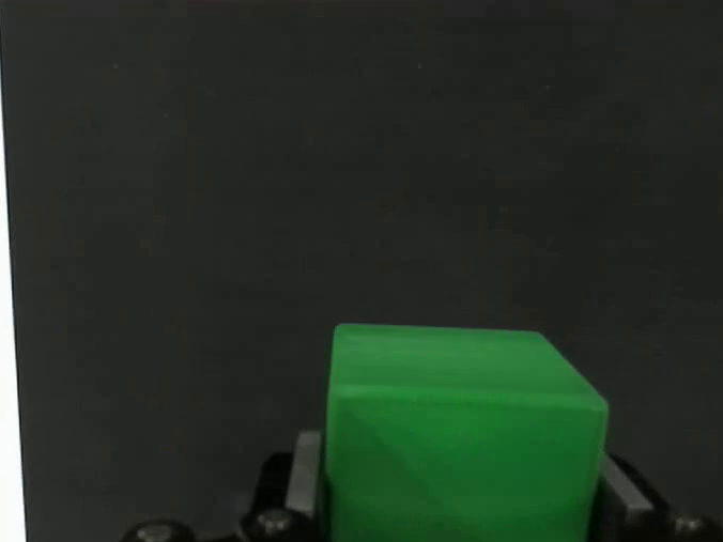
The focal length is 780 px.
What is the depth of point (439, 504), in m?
0.15
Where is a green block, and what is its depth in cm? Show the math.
Pixel: (465, 415)
Edges: (325, 469), (595, 487)
Apparent span = sqrt((595 - 325)**2 + (487 - 469)**2) = 271 px
Real span ~ 5.1 cm
Depth = focal length * real span / apparent span = 780 * 5.1 / 271 = 14.7 cm
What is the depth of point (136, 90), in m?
0.26
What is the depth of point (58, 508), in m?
0.34
